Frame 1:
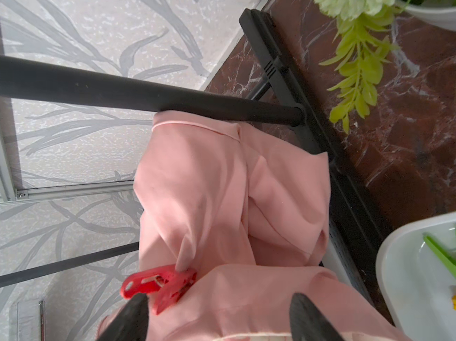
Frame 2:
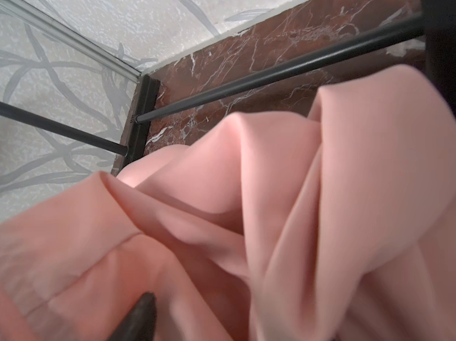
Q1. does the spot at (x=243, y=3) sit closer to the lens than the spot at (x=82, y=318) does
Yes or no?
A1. No.

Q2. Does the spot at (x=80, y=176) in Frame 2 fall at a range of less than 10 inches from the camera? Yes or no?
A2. No.

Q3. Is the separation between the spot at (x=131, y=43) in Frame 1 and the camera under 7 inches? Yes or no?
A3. No.

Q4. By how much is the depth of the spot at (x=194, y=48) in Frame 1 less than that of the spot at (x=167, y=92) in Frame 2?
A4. 3.8 inches.

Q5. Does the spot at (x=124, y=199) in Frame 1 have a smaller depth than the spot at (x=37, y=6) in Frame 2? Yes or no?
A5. No.

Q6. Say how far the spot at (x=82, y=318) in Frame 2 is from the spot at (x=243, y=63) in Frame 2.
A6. 15.5 inches.

